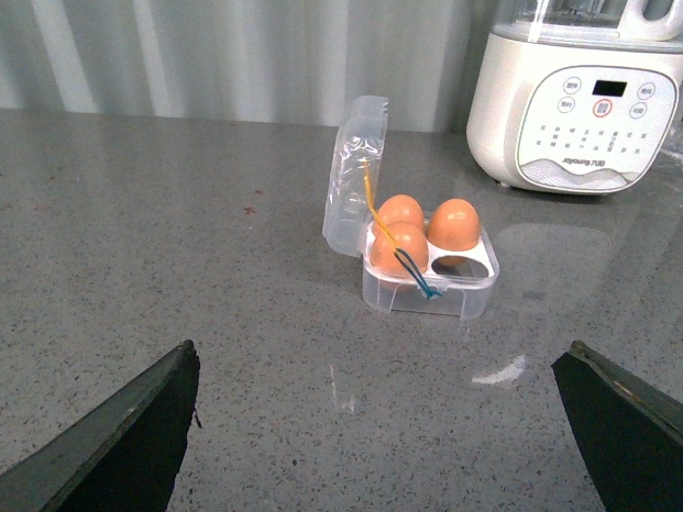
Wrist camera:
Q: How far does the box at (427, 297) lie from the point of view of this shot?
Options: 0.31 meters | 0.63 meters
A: 0.31 meters
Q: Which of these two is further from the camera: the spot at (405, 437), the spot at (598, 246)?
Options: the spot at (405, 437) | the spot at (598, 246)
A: the spot at (598, 246)
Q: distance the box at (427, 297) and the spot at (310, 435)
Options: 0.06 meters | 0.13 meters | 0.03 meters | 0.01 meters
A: 0.13 meters
